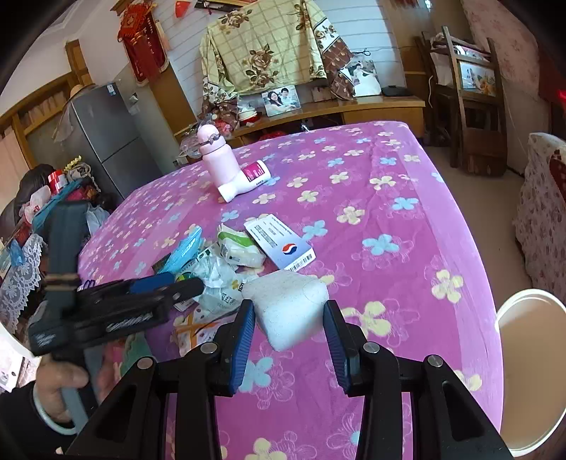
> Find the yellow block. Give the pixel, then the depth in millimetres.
no yellow block in view
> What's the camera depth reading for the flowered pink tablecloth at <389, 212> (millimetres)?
278mm
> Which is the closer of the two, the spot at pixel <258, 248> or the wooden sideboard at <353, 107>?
the spot at pixel <258, 248>
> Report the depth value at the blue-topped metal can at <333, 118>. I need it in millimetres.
can't see any blue-topped metal can
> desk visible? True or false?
true
